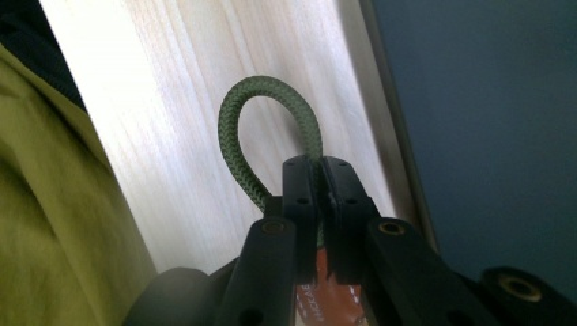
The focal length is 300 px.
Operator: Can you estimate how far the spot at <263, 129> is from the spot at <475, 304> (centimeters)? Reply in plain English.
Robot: From the spot at <475, 304> to the spot at <263, 129> it is 10.3 cm.
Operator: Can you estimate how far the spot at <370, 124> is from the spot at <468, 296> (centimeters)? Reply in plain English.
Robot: From the spot at <468, 296> to the spot at <370, 124> it is 8.7 cm.
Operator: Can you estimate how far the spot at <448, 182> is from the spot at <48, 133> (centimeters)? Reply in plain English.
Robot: From the spot at <48, 133> to the spot at <448, 182> it is 24.6 cm.
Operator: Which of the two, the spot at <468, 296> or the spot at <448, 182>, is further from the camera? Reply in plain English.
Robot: Between the spot at <468, 296> and the spot at <448, 182>, the object deeper in the scene is the spot at <448, 182>.
